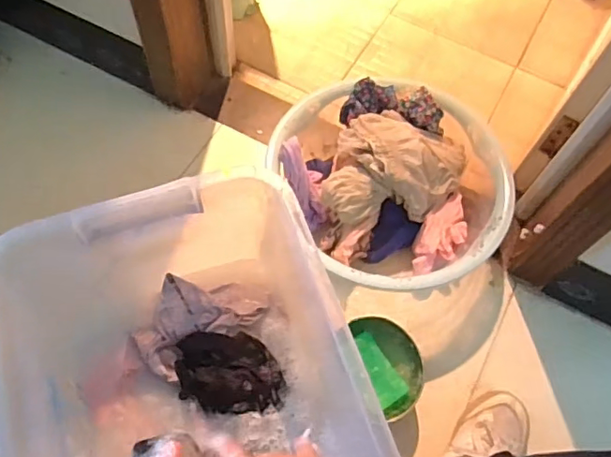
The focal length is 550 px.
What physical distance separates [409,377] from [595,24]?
0.86 meters

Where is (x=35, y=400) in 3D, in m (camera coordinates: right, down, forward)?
(-0.278, 0.177, 0.561)

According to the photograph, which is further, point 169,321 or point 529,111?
point 529,111

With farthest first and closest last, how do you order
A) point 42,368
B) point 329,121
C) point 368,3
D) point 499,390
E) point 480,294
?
point 368,3 → point 329,121 → point 480,294 → point 499,390 → point 42,368

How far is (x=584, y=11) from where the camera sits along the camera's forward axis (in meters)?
1.19

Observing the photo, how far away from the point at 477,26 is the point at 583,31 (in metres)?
0.21

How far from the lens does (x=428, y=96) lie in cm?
88.8

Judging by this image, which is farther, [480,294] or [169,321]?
[480,294]

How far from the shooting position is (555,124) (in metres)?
0.85

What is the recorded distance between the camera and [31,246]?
568mm

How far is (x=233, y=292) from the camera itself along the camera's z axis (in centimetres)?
75.9

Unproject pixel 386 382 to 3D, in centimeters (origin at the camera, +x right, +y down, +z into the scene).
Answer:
(11.4, 21.6, 76.6)

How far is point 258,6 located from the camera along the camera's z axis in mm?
1175

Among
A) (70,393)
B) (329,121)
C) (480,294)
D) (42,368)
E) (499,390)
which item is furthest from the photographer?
(329,121)

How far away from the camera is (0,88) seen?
104.3cm

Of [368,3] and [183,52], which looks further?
[368,3]

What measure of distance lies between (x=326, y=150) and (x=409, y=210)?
0.710 ft

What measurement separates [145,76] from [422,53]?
1.826 ft

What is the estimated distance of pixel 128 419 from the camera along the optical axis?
0.68 m

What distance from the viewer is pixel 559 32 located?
1.16 m

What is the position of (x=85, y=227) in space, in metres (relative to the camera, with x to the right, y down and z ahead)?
(-0.247, -0.002, 0.613)

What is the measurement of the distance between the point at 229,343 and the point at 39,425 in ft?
0.80

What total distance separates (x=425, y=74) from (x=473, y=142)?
0.887 ft
